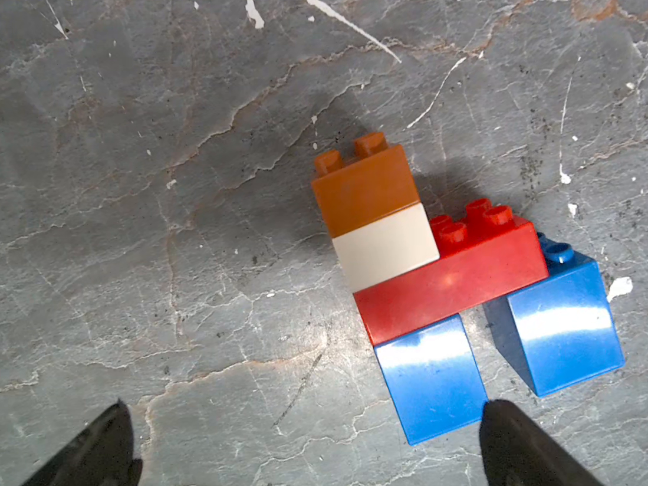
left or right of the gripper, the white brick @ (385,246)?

right

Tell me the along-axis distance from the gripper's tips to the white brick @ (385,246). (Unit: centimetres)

4.8 centimetres

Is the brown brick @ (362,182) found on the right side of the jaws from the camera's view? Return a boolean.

true

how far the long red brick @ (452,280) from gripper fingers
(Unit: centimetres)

6.5 centimetres

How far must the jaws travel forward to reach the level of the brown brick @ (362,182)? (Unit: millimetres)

55 millimetres

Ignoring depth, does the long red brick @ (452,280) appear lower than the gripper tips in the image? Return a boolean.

false

